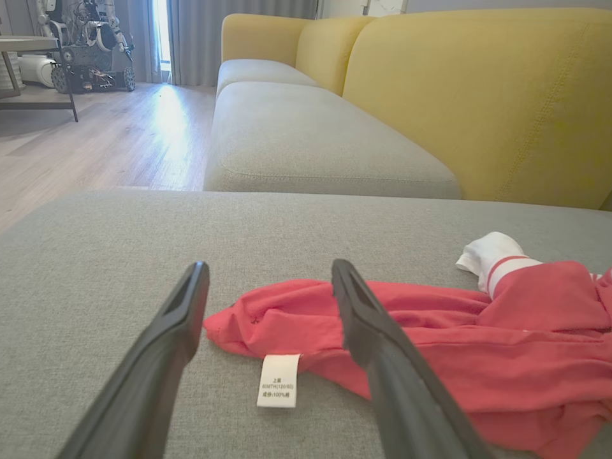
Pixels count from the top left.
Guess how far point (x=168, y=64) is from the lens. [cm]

Around 320.8 cm

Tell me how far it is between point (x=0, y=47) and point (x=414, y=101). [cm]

Around 198.2 cm

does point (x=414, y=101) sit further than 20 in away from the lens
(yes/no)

Yes

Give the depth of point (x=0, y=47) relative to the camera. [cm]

Around 137.4 cm

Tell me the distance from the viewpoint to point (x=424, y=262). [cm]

Around 33.2 cm

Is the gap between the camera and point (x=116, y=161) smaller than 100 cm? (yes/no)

No

